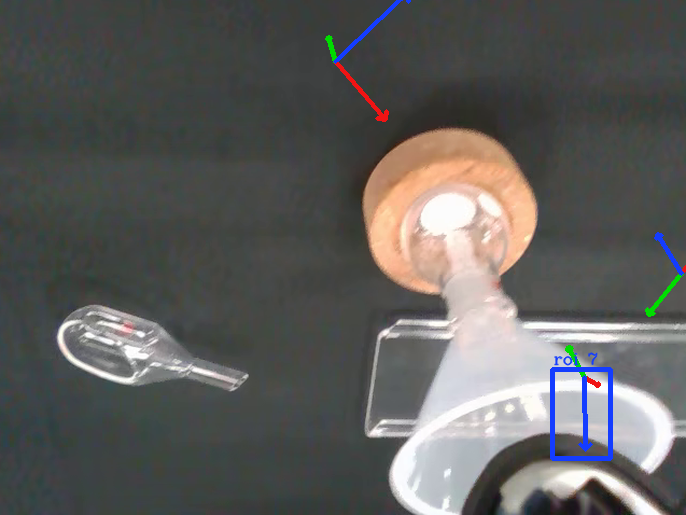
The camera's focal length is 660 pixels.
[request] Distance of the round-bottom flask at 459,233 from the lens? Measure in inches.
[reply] I'd say 11.8 inches.
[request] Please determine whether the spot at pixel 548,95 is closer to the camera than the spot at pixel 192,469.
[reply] yes
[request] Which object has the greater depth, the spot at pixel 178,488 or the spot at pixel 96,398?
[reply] My answer is the spot at pixel 178,488.
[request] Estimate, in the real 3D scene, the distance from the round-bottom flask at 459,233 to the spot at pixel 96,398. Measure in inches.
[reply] 10.1 inches or so.
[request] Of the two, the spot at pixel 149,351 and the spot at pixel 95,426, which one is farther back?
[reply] The spot at pixel 95,426 lies farther out.
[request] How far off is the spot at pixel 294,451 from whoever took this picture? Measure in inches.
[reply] Depth: 18.0 inches.
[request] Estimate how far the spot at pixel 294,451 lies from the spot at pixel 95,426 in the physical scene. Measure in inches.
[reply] Straight line: 5.2 inches.
